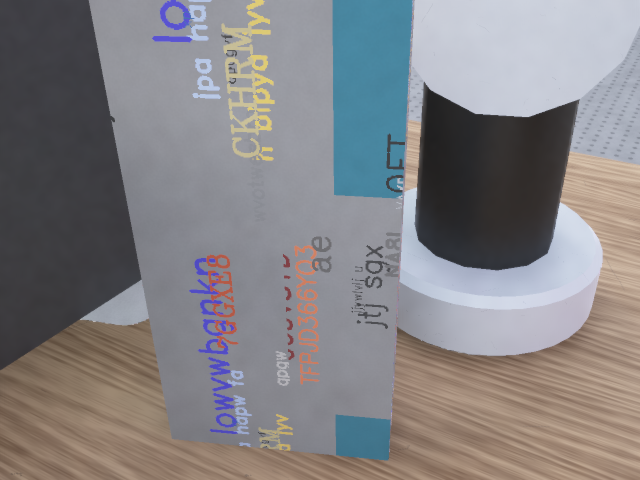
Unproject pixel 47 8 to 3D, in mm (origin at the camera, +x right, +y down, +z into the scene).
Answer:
(-112, -95, 295)

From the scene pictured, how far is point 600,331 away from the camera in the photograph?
349mm

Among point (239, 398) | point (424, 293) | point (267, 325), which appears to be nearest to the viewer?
point (267, 325)

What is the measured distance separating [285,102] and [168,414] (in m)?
0.14

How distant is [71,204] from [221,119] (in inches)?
5.98

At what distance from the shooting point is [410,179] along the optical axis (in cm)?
48.2

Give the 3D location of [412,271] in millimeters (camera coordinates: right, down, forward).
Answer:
(43, 15, 333)

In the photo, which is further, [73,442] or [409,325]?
[409,325]

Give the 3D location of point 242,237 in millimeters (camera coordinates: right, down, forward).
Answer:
(-25, -1, 235)

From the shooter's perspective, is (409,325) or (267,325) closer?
(267,325)

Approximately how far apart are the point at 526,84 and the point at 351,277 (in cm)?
10.2

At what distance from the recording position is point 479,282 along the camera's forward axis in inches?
12.80

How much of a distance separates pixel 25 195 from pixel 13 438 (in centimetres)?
10.3

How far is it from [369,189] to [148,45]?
0.08m

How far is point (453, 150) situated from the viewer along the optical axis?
1.018 ft

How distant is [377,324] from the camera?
0.812 feet

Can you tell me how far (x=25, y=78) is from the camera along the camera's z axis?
296mm

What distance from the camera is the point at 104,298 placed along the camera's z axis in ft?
1.22

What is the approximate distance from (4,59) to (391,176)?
0.564 feet

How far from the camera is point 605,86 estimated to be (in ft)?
7.62

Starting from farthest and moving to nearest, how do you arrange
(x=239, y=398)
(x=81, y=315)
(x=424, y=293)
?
(x=81, y=315) > (x=424, y=293) > (x=239, y=398)

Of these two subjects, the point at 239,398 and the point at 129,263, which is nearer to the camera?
the point at 239,398

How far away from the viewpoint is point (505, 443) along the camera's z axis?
292 millimetres
